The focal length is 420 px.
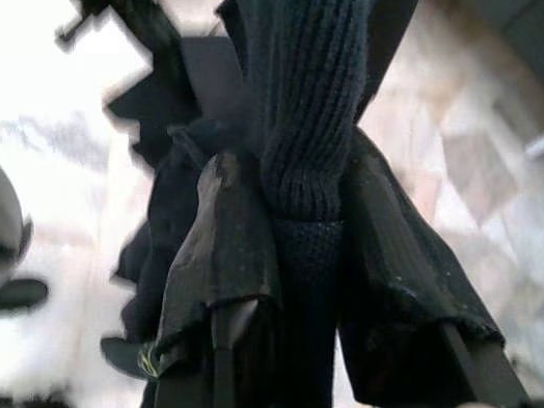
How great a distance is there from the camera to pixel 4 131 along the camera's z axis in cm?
92.2

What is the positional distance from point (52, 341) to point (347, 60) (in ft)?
2.957

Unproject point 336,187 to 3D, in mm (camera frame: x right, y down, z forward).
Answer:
(10, -3, 68)

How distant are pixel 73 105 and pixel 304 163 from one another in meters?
1.073

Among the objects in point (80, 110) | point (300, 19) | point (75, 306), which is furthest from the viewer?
point (80, 110)

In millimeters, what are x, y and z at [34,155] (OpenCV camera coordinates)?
(-534, -110, 922)

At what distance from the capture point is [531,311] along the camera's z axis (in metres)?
1.164

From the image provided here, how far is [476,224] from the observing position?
1225mm

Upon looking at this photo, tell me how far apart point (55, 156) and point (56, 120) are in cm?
9.4

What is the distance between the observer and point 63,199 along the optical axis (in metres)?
0.904

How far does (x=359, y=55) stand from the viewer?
5.9cm

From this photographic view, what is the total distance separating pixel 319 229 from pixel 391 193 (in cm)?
1.4

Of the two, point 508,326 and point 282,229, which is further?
point 508,326

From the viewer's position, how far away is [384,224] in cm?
6.2

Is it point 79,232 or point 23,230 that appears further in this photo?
point 79,232

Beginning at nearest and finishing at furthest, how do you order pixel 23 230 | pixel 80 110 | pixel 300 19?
pixel 300 19 → pixel 23 230 → pixel 80 110

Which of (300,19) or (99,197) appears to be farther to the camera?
(99,197)

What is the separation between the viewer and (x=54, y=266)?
848 millimetres

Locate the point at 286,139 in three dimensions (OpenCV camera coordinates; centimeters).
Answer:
(0.2, -1.0, 6.4)

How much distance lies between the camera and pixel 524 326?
1140 millimetres

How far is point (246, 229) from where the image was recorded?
0.199 ft

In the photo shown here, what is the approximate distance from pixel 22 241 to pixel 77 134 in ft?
1.831

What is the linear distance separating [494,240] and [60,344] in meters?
1.133
